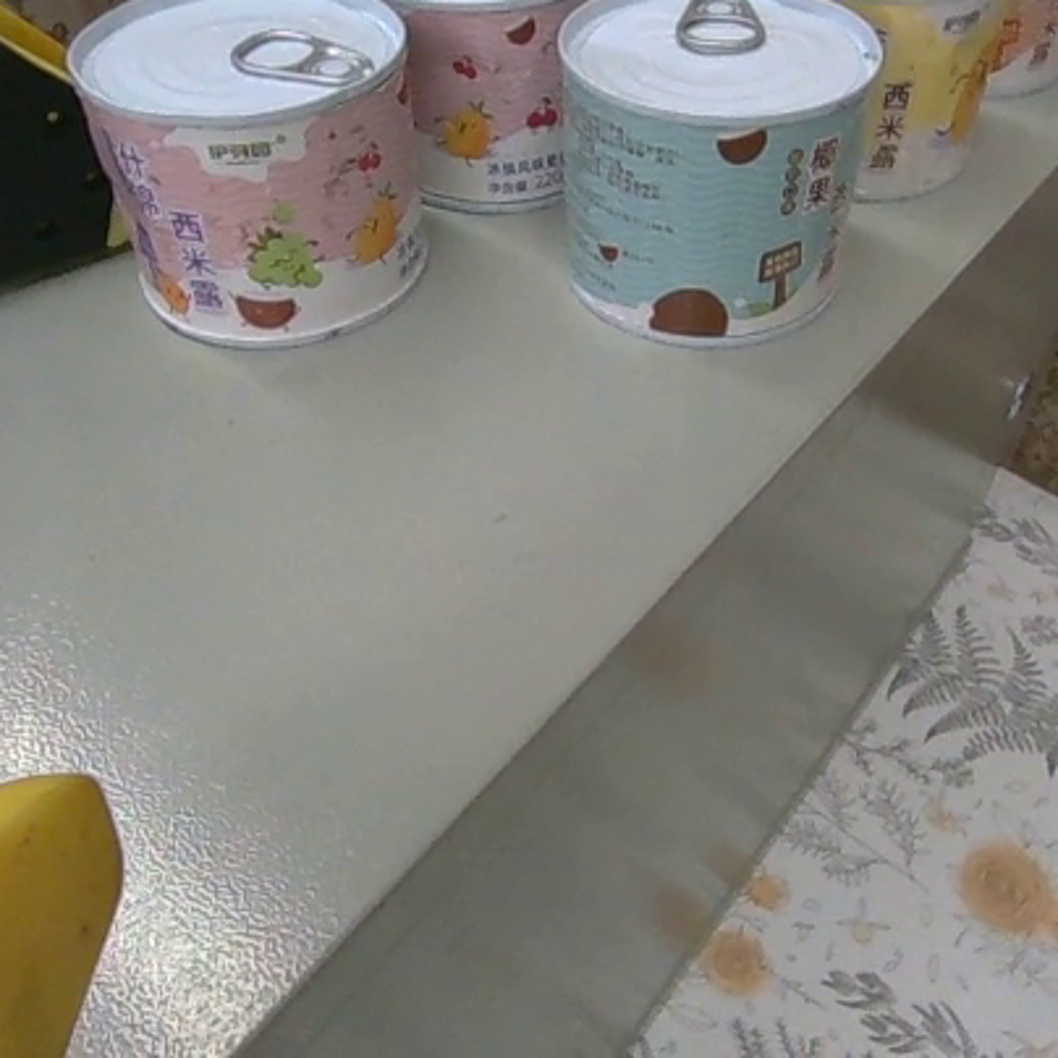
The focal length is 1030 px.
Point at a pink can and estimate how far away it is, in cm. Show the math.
Pixel: (252, 155)
Edges: (122, 205), (407, 109)
Size in the image = sqrt((407 - 122)^2 + (205 - 109)^2) = 301 px
Physical size ≈ 6.9 cm
Depth = focal length * physical size / size in the image = 1030 * 6.9 / 301 = 23.6 cm
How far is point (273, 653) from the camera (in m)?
0.19
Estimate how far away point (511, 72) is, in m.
0.27
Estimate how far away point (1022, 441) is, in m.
0.71
